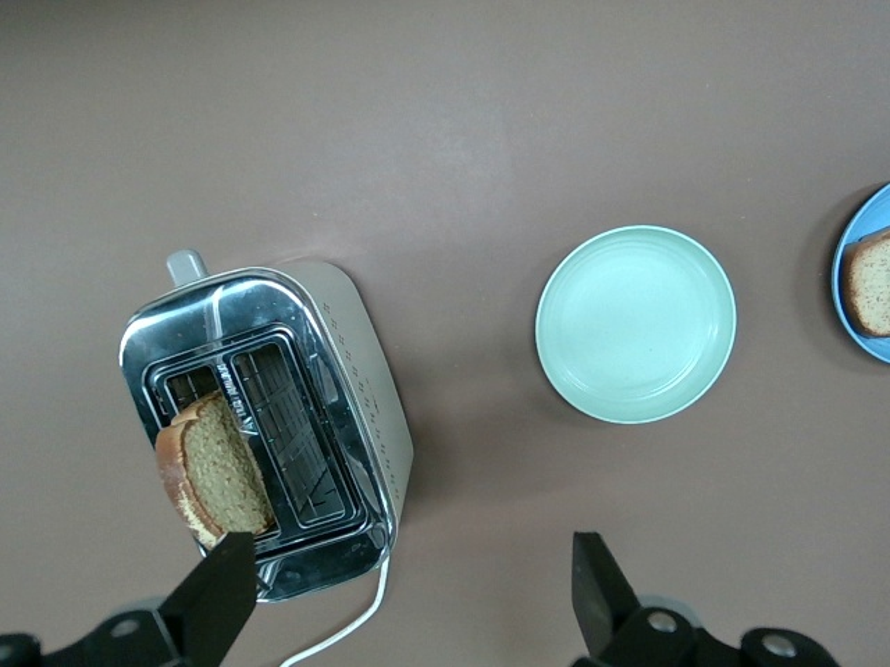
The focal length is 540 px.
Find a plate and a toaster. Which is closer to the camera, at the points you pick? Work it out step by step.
Plate: at (634, 325), depth ≈ 54.8 cm
Toaster: at (280, 339), depth ≈ 37.4 cm
Depths: 37.4 < 54.8
Closer to the camera: toaster
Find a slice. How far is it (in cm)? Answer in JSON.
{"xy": [209, 468], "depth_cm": 36.8}
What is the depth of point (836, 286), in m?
0.529
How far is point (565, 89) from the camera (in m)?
0.513
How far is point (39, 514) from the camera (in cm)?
59.8
